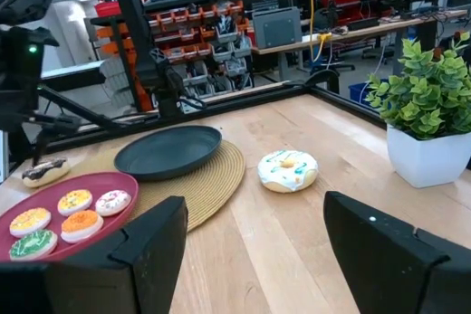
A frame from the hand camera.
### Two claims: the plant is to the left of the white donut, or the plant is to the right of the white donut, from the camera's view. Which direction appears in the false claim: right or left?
left

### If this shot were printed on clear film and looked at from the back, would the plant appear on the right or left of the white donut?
left

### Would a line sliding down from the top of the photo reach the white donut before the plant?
no

